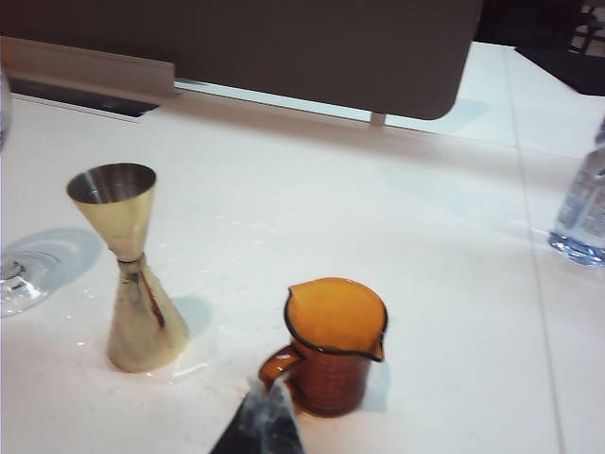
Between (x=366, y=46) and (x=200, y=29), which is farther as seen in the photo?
(x=200, y=29)

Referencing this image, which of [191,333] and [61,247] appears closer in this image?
[191,333]

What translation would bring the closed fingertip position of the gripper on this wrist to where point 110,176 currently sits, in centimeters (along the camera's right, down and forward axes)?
(-9.9, -6.4, 14.1)

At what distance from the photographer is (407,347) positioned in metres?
0.30

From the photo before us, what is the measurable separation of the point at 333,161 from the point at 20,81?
0.55 metres

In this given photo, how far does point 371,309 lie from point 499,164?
1.276 ft

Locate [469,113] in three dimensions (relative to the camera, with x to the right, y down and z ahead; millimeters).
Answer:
(261, -181, 699)

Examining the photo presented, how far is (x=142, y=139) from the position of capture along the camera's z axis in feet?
1.81

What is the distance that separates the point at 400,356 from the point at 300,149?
32.9 cm

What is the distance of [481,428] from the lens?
0.26 meters

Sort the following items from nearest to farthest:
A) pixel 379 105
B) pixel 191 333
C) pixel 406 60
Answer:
pixel 191 333 < pixel 406 60 < pixel 379 105

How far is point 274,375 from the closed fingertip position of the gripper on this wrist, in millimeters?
133

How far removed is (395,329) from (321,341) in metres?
0.09

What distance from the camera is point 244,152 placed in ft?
1.77

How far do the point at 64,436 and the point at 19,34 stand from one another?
75.6 cm

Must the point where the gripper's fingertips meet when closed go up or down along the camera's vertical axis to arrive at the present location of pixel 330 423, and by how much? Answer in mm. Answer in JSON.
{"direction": "down", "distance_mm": 79}

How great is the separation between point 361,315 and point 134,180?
0.485 ft

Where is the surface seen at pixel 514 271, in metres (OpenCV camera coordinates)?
(0.180, 0.040, 0.377)

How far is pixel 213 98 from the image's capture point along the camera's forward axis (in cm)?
69.1

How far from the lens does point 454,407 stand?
0.27 m

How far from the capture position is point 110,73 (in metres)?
0.69

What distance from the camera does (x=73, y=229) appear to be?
0.39 m

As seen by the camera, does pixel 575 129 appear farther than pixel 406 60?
Yes

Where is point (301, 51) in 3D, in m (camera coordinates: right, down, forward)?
(-0.010, -0.243, 0.602)

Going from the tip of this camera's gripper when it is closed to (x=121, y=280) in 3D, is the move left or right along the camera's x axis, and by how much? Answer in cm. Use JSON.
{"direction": "left", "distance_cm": 10.1}

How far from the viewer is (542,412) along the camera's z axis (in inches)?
10.48

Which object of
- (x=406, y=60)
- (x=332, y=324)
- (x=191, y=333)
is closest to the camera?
(x=332, y=324)
